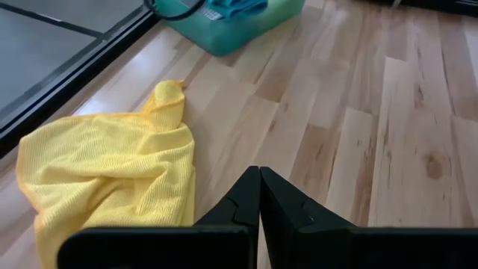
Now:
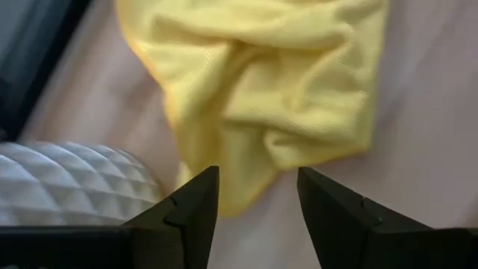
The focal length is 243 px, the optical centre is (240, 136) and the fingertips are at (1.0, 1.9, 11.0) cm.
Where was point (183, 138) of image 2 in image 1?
[46, 243]
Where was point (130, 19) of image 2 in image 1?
[27, 170]
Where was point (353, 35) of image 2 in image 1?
[170, 166]
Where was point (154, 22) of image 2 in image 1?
[46, 170]
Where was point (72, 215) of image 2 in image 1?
out of view
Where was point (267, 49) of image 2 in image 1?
[126, 181]
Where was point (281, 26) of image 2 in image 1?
[129, 165]
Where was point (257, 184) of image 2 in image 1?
out of view
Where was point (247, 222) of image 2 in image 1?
out of view
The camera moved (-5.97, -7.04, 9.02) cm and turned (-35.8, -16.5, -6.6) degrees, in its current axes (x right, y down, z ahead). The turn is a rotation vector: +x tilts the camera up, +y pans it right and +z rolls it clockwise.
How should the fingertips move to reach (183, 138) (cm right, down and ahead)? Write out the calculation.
Match in image 1: (46, 243)
Lens distortion: small
Corrected for the turn = (46, 243) rotated by (35.8, 16.5, 6.6) degrees = (146, 65)
Disparity in y = 65 - 138 = -73 px
Pixels from centre = 65 - 136 = -71 px
Depth = (focal length * move down - pixels from centre * move ahead) / disparity = (243 * (-7.04) - (-71) * 9.02) / (-73) = (-1710.72 - (-640.42)) / (-73) = -1070.3 / (-73) = 14.7 cm
Right of the camera = (x - centre x) * depth / focal length = (183 - 240) * 14.7 / 243 = -3.4 cm
Down from the camera = (y - centre y) * depth / focal length = (138 - 136) * 14.7 / 243 = 0.1 cm
Offset = (right, down, depth) - fingertips = (-3.4, 0.1, 14.7) - (1.0, 1.9, 11.0) = (-4.4, -1.8, 3.7) cm
Is that point where the fingertips would close? no
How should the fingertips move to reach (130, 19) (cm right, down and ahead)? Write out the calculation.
Match in image 1: (27, 170)
Lens distortion: small
Corrected for the turn = (27, 170) rotated by (35.8, 16.5, 6.6) degrees = (116, -5)
Disparity in y = -5 - 19 = -24 px
Pixels from centre = -5 - 136 = -141 px
Depth = (focal length * move down - pixels from centre * move ahead) / disparity = (243 * (-7.04) - (-141) * 9.02) / (-24) = (-1710.72 - (-1271.82)) / (-24) = -438.9 / (-24) = 18.3 cm
Right of the camera: about -8.4 cm
Down from the camera: about -9.0 cm
Offset = (right, down, depth) - fingertips = (-8.4, -9.0, 18.3) - (1.0, 1.9, 11.0) = (-9.4, -10.9, 7.3) cm
Is that point where the fingertips would close? no
